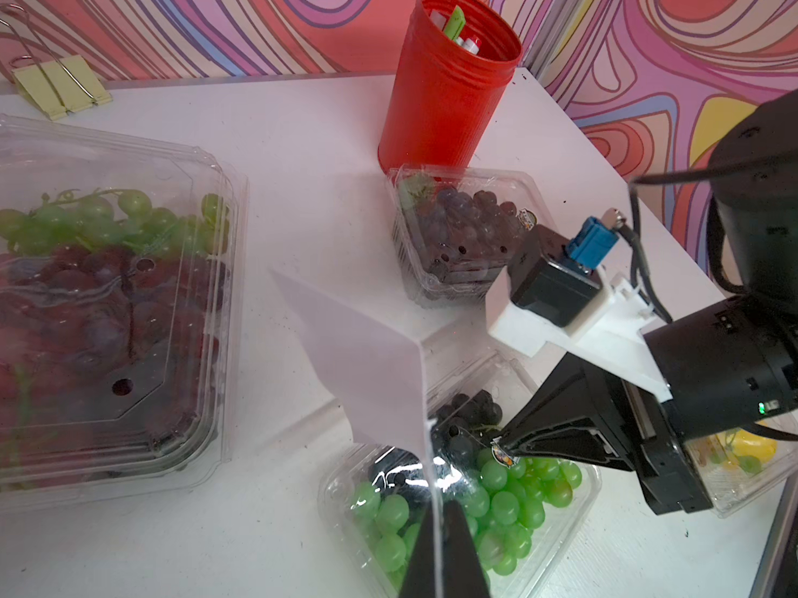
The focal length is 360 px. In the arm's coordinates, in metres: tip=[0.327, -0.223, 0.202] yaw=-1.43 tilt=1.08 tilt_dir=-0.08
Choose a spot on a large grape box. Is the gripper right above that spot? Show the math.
Large grape box: at (72, 302)
Going straight down, the gripper lands at: (335, 546)
Gap right in the image ≈ -0.166 m
Gap up in the image ≈ 0.104 m
Image right, in the arm's axes = (cos(yaw), sin(yaw)) = (cos(-1.43), sin(-1.43)) = (0.140, -0.990)
Image up, in the arm's axes = (-sin(yaw), cos(yaw)) = (0.990, 0.140)
Move = gap right * image right + gap up * image up = -0.166 * (0.140, -0.990) + 0.104 * (0.990, 0.140) = (0.080, 0.179) m
New position = tip + move = (0.327, -0.223) + (0.080, 0.179) = (0.407, -0.044) m
Length of the move = sqrt(0.080^2 + 0.179^2) = 0.196 m
Lined up (within 0.02 m)? 0.196 >= 0.02, so no
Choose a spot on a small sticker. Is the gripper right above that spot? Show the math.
Small sticker: at (504, 454)
Going straight down, the gripper lands at: (335, 546)
Gap right in the image ≈ 0.100 m
Gap up in the image ≈ 0.052 m
Image right, in the arm's axes = (cos(yaw), sin(yaw)) = (cos(-1.43), sin(-1.43)) = (0.140, -0.990)
Image up, in the arm's axes = (-sin(yaw), cos(yaw)) = (0.990, 0.140)
Move = gap right * image right + gap up * image up = 0.100 * (0.140, -0.990) + 0.052 * (0.990, 0.140) = (0.065, -0.092) m
New position = tip + move = (0.327, -0.223) + (0.065, -0.092) = (0.392, -0.315) m
Length of the move = sqrt(0.065^2 + (-0.092)^2) = 0.113 m
Lined up (within 0.02 m)? 0.113 >= 0.02, so no
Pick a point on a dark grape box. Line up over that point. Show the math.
Dark grape box: at (459, 235)
Going straight down, the gripper lands at: (335, 546)
Gap right in the image ≈ 0.064 m
Gap up in the image ≈ 0.224 m
Image right, in the arm's axes = (cos(yaw), sin(yaw)) = (cos(-1.43), sin(-1.43)) = (0.140, -0.990)
Image up, in the arm's axes = (-sin(yaw), cos(yaw)) = (0.990, 0.140)
Move = gap right * image right + gap up * image up = 0.064 * (0.140, -0.990) + 0.224 * (0.990, 0.140) = (0.231, -0.032) m
New position = tip + move = (0.327, -0.223) + (0.231, -0.032) = (0.558, -0.255) m
Length of the move = sqrt(0.231^2 + (-0.032)^2) = 0.233 m
Lined up already (within 0.02 m)? 0.233 >= 0.02, so no
